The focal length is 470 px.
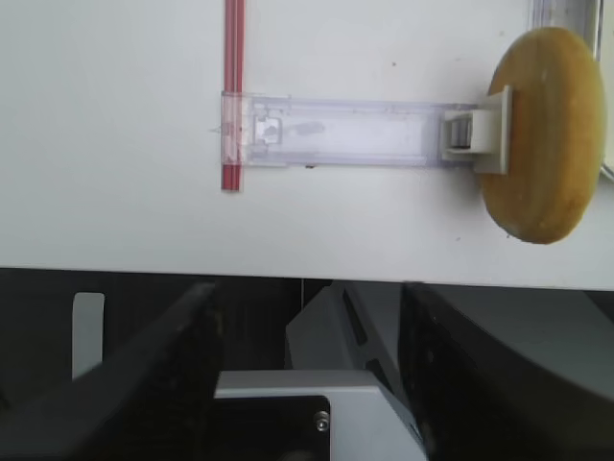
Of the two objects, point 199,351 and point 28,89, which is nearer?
point 199,351

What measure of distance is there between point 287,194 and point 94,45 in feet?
0.424

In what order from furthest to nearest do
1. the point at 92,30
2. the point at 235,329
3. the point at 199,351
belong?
the point at 235,329 → the point at 92,30 → the point at 199,351

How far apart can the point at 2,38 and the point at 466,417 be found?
0.932 ft

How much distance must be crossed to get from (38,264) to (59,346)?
937mm

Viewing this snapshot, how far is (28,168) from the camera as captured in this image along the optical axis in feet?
0.846

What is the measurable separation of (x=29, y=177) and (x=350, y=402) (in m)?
0.211

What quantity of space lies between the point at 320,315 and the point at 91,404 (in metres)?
0.813

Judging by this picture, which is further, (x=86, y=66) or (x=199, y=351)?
(x=86, y=66)

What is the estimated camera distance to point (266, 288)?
39.12 inches

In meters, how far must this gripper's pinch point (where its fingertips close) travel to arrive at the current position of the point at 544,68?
0.141

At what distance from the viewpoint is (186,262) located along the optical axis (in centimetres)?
26.6

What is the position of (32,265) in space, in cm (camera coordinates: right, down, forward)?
(-15.4, 3.2, 26.4)

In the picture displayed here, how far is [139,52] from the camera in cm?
25.3

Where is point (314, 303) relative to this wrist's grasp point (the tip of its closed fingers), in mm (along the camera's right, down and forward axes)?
(10, 159, 789)

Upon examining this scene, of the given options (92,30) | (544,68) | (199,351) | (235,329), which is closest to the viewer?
(199,351)

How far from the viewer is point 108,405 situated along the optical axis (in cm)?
6.6

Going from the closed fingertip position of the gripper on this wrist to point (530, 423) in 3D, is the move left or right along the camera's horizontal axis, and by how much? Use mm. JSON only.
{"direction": "right", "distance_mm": 27}

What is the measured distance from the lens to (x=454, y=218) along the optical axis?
0.880 feet

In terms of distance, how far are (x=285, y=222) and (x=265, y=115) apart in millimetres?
60

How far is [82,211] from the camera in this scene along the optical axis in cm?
26.1

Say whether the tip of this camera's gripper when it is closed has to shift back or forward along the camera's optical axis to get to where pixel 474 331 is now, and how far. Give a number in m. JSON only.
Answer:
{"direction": "back", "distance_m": 0.031}

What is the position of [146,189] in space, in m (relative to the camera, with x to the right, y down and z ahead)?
(-0.090, -0.010, 0.261)

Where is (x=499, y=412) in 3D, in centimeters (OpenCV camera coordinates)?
(2.6, 2.8, 6.4)

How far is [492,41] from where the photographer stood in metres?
0.259

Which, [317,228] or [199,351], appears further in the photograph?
[317,228]

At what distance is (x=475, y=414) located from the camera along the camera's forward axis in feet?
0.241
